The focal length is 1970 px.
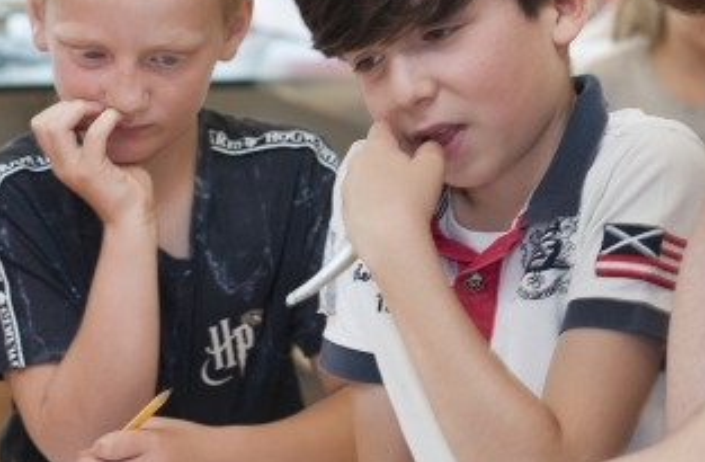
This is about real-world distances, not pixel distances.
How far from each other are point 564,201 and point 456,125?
0.34 ft

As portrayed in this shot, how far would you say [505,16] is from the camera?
5.18 ft

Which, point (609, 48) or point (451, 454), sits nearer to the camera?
point (451, 454)

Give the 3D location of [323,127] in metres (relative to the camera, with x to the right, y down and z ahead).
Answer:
(-0.06, -0.22, 4.13)

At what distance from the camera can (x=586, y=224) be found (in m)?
1.55

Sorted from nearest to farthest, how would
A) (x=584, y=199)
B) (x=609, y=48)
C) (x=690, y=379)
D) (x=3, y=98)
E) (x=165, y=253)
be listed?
1. (x=690, y=379)
2. (x=584, y=199)
3. (x=165, y=253)
4. (x=609, y=48)
5. (x=3, y=98)

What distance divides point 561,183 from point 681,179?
0.09 metres

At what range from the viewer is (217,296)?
6.24 feet

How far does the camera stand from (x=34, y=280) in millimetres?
1821

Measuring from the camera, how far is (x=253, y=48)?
4.35 m

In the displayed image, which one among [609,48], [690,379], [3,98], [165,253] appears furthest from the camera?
[3,98]

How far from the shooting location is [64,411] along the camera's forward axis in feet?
5.75

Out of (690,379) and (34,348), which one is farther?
(34,348)

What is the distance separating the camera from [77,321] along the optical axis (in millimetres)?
1825

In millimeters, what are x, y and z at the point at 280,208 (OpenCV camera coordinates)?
(-71, -22, 1936)

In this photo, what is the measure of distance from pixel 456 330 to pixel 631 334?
0.14m

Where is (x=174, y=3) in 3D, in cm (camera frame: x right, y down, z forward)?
(-16, -21, 181)

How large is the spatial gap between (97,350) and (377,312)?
30 cm

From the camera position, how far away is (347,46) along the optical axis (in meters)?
1.58

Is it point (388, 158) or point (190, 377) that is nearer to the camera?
point (388, 158)

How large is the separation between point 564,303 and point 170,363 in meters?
0.47

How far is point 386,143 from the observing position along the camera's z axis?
1553mm

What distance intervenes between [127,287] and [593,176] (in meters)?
0.45
